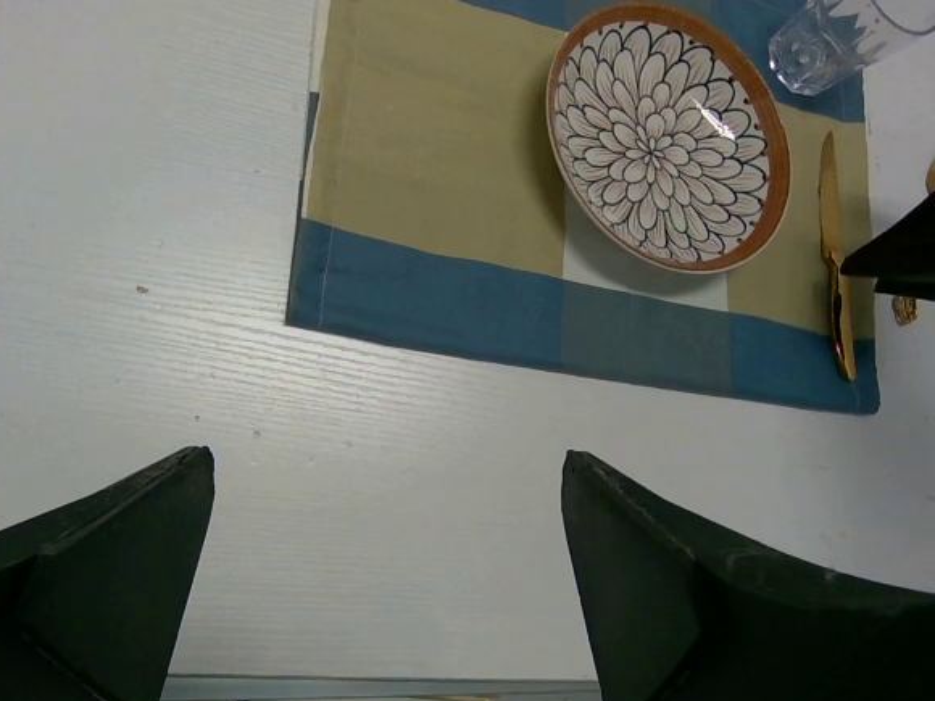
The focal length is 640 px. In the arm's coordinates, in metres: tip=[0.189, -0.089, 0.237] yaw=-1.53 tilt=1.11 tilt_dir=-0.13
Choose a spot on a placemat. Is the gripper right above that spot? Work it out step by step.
Placemat: at (445, 242)
Where the gripper would land: (271, 494)
Offset right in the picture ≈ 0.103 m
Offset up in the picture ≈ 0.165 m
Picture right, in the arm's axes = (cos(yaw), sin(yaw)) = (cos(-1.53), sin(-1.53)) = (0.041, -0.999)
Picture up, in the arm's axes = (-sin(yaw), cos(yaw)) = (0.999, 0.041)
Move = offset right · picture right + offset up · picture up = 0.103 · (0.041, -0.999) + 0.165 · (0.999, 0.041) = (0.169, -0.096) m
Goal = tip + move = (0.189, -0.089) + (0.169, -0.096) = (0.358, -0.185) m
Length of the move = √(0.169² + (-0.096)²) = 0.194 m
Lined up (within 0.02 m)? 0.194 ≥ 0.02, so no
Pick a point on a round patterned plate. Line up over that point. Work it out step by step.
Round patterned plate: at (664, 124)
Where the gripper would land: (271, 494)
Offset right in the picture ≈ 0.277 m
Offset up in the picture ≈ 0.281 m
Picture right, in the arm's axes = (cos(yaw), sin(yaw)) = (cos(-1.53), sin(-1.53)) = (0.041, -0.999)
Picture up, in the arm's axes = (-sin(yaw), cos(yaw)) = (0.999, 0.041)
Move = offset right · picture right + offset up · picture up = 0.277 · (0.041, -0.999) + 0.281 · (0.999, 0.041) = (0.292, -0.265) m
Goal = tip + move = (0.189, -0.089) + (0.292, -0.265) = (0.481, -0.354) m
Length of the move = √(0.292² + (-0.265)²) = 0.394 m
Lined up before moving (within 0.02 m)? 0.394 ≥ 0.02, so no
